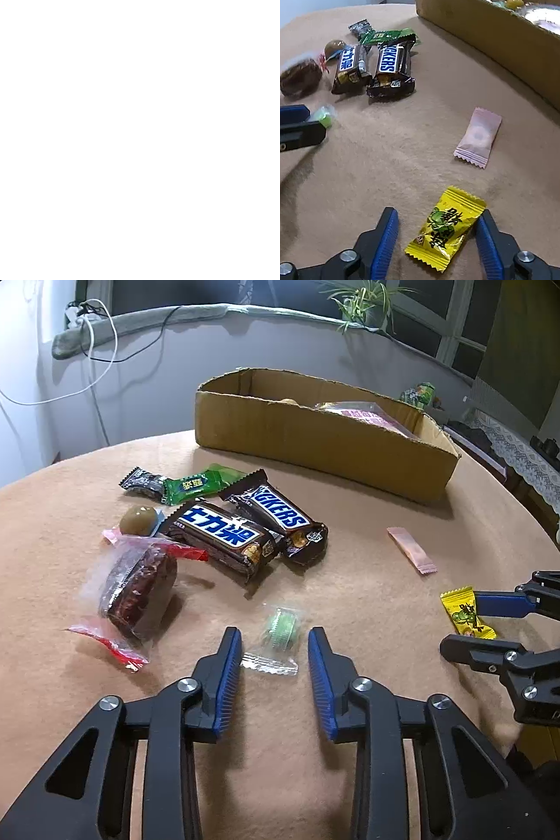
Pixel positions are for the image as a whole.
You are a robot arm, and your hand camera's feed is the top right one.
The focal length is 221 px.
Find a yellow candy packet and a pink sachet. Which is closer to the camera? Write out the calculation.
Yellow candy packet: at (445, 229), depth: about 10.9 cm
Pink sachet: at (478, 136), depth: about 14.9 cm
Depths: 10.9 < 14.9
Closer: yellow candy packet
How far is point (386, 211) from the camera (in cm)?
11.4
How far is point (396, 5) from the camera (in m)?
0.295
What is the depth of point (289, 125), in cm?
12.8
